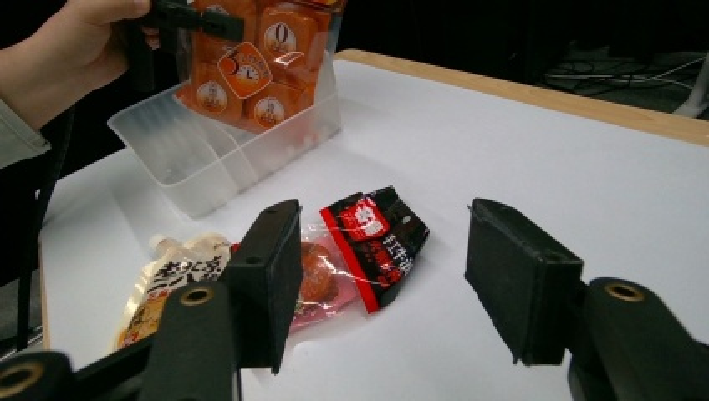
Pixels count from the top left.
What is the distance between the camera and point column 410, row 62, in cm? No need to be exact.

About 61 cm.

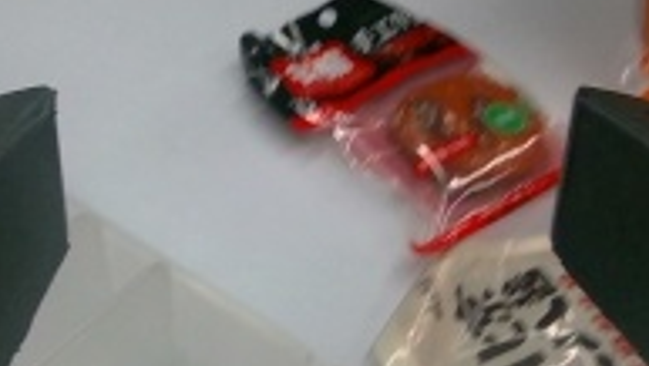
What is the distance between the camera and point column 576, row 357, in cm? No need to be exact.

About 23 cm.

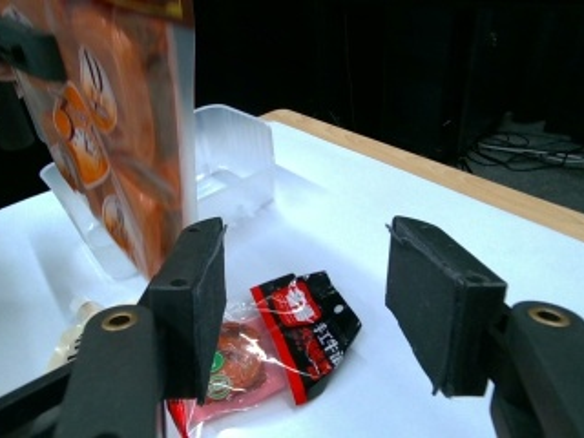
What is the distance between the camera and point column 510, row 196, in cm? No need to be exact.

About 47 cm.

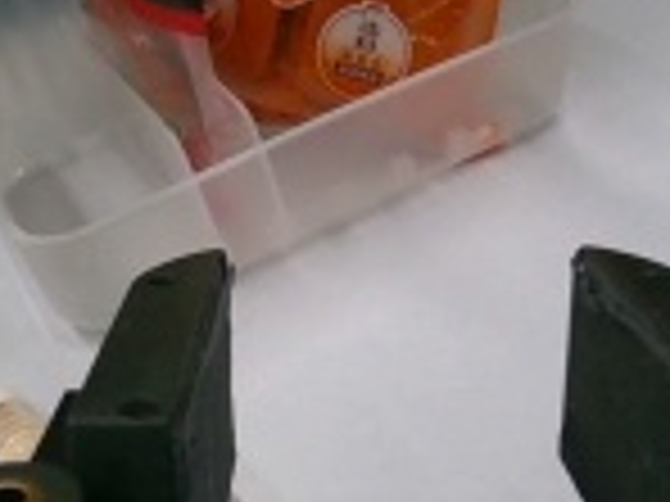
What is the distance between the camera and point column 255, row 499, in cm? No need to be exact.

About 28 cm.

